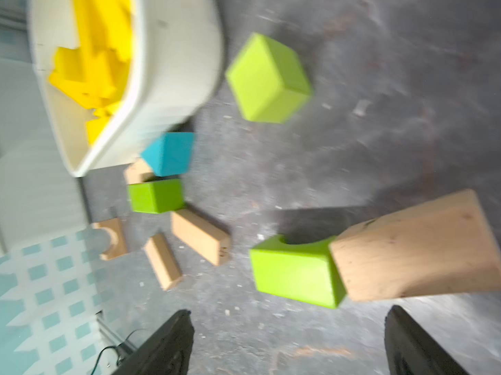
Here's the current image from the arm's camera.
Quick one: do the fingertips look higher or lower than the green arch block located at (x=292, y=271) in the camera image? Lower.
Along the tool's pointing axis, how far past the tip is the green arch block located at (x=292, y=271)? Roughly 3.9 centimeters.
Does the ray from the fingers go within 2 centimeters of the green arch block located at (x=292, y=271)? Yes
